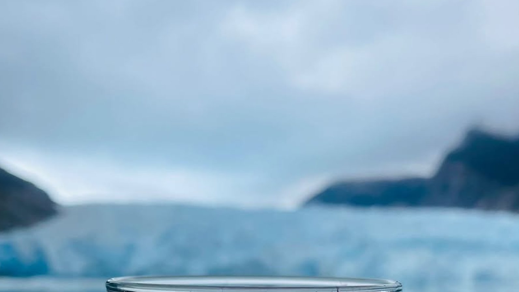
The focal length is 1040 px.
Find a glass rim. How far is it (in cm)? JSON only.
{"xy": [252, 288], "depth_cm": 26.2}
